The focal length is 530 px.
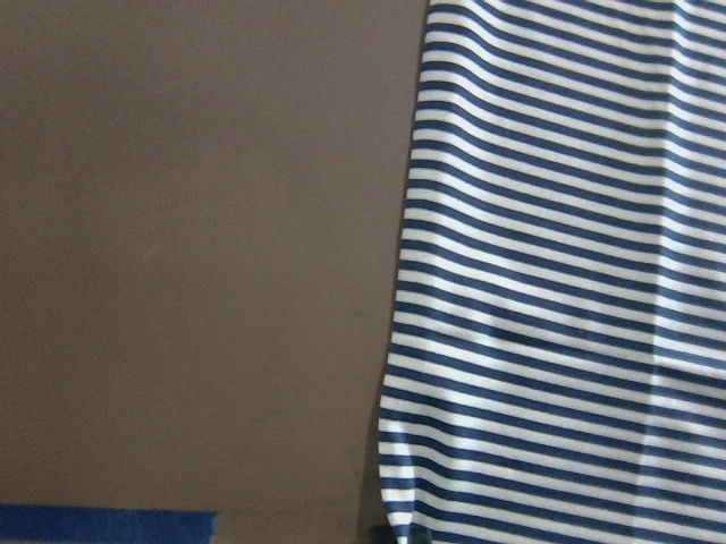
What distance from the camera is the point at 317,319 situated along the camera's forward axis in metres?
0.161

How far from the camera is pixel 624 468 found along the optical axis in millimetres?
166

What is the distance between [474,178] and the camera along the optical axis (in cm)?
17.0

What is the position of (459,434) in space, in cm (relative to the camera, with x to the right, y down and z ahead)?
(2.9, 4.9, 16.1)

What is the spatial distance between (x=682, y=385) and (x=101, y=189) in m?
0.192

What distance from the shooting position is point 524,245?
0.170 metres

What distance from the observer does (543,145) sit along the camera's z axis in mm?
175

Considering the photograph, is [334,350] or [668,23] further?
[668,23]

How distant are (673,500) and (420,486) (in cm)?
8.2

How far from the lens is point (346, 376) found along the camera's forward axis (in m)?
0.160

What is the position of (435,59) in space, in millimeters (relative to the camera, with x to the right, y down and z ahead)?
(23, -70, 172)

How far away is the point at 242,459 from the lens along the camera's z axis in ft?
0.505

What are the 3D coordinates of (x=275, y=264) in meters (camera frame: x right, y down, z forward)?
(-0.027, -0.003, 0.161)

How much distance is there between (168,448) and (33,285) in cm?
6.1

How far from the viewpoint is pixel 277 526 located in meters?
0.153

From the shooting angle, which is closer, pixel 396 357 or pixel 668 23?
pixel 396 357

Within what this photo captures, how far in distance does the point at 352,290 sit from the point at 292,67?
0.074 metres

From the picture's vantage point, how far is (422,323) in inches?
6.42

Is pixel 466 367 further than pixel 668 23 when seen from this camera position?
No

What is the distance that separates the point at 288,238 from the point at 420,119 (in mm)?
57

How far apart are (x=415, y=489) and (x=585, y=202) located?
107 mm
